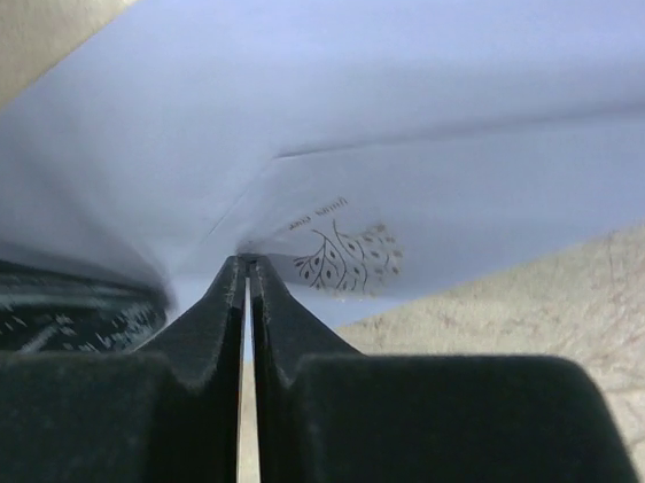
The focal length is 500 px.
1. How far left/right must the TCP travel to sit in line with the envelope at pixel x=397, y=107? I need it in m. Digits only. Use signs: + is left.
-0.038
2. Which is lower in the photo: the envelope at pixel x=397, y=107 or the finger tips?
the finger tips
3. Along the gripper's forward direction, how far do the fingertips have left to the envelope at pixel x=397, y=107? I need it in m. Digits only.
0.022
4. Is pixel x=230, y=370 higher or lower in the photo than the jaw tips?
lower
